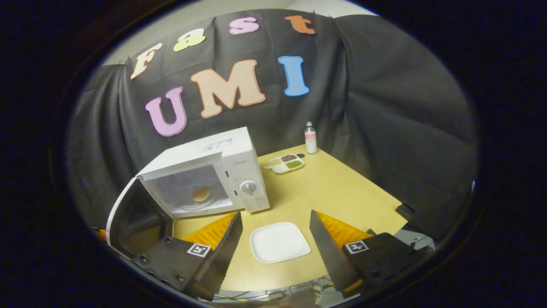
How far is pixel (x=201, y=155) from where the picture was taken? 327 millimeters
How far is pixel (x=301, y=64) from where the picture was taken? 608 millimeters
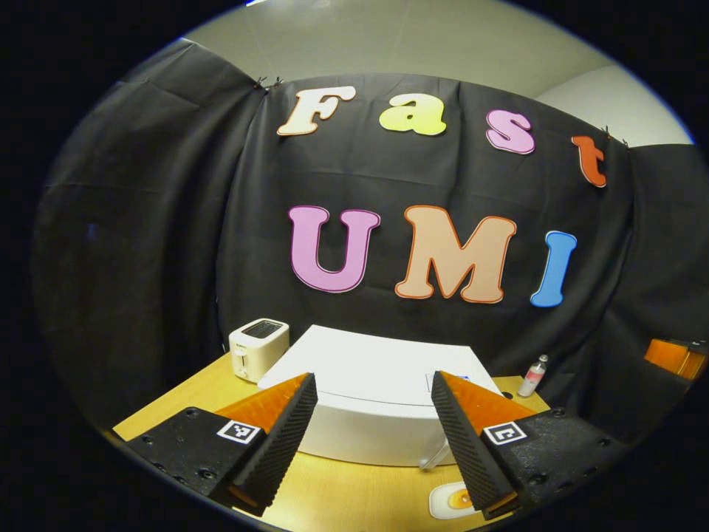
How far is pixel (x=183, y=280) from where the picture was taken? 689 millimeters
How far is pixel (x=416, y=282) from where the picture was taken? 694 millimeters
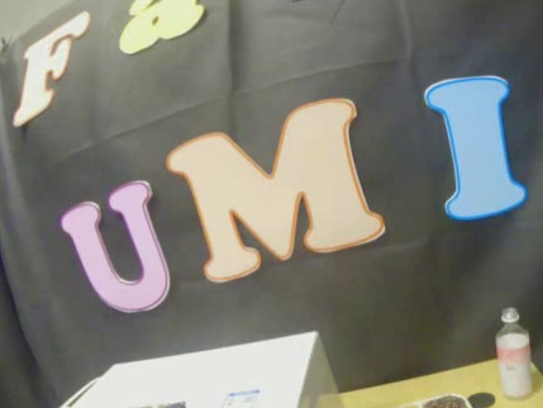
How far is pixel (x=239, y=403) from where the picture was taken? 425 millimeters
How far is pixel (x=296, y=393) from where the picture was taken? 413 millimeters
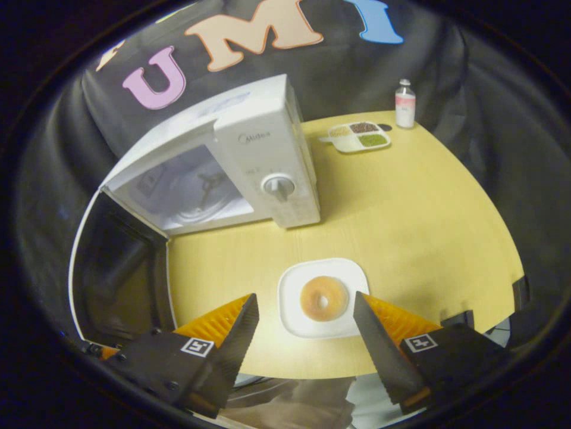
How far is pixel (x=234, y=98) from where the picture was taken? 226 millimeters
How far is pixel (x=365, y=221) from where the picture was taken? 318 millimeters
